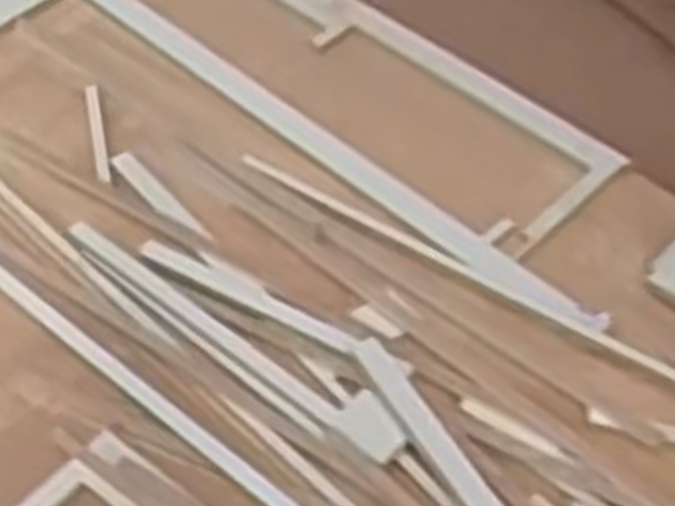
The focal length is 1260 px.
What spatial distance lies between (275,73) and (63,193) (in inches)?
17.84

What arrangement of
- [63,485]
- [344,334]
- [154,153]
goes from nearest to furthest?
[63,485]
[344,334]
[154,153]

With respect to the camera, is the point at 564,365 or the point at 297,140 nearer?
the point at 564,365

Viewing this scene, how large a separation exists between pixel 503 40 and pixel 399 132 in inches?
19.24

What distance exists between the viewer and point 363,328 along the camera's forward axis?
167.8cm

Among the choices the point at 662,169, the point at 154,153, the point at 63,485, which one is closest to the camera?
the point at 63,485

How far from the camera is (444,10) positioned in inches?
95.15

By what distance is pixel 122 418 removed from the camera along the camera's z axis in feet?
5.205

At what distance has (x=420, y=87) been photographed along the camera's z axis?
6.464ft

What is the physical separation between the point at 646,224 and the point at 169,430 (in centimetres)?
74.3

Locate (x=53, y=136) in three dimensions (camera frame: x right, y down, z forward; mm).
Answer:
(-424, -174, 1886)

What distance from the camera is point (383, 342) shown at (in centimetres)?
166.2

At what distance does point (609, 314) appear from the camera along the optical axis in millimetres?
1680

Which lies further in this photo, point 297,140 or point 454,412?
point 297,140

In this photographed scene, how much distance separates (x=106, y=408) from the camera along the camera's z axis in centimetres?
158.9

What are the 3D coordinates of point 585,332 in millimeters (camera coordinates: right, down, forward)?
(329, 106, 1673)

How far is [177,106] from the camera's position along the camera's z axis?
1.932m

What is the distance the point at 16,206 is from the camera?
179.1 centimetres

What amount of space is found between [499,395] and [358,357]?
18.7cm

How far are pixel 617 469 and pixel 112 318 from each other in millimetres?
679

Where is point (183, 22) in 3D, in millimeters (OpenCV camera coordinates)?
(-264, -394, 2172)

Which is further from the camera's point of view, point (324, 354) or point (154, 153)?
point (154, 153)

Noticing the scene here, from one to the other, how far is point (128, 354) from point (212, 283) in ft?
0.505
